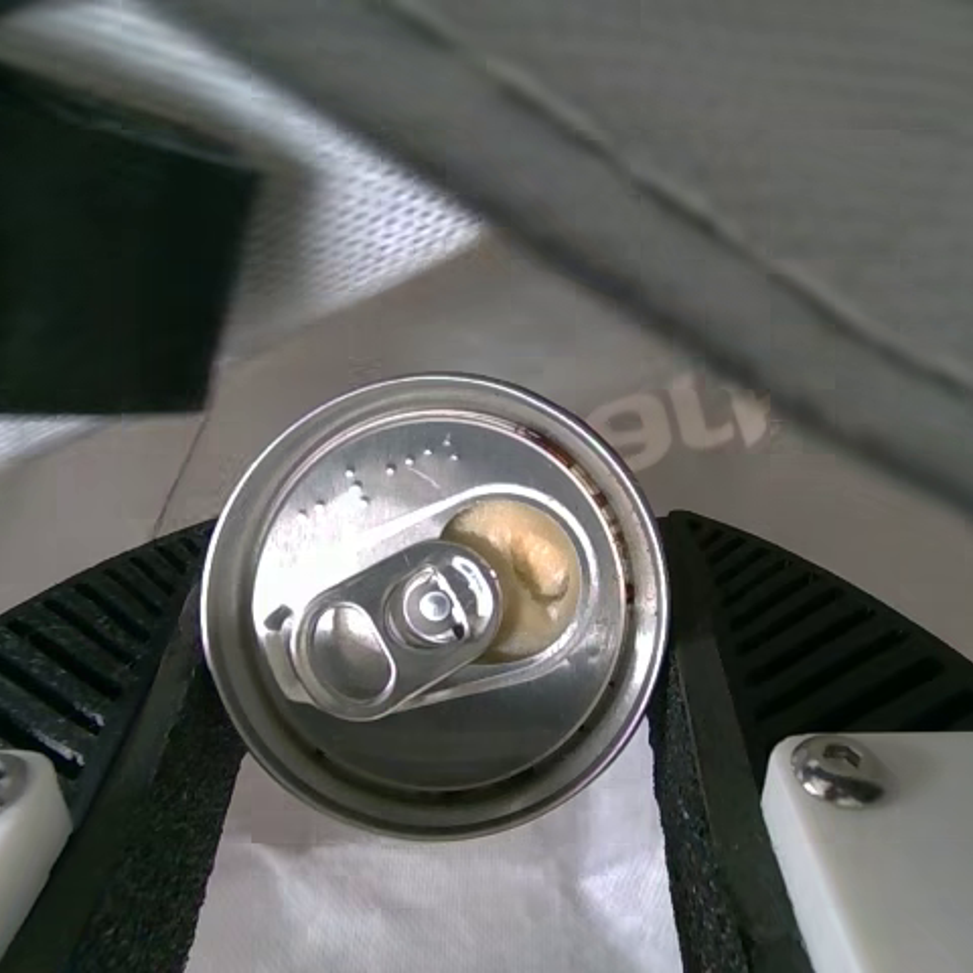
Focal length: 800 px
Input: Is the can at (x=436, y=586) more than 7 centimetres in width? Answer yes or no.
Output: no
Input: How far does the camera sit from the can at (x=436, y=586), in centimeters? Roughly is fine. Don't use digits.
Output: nine centimetres
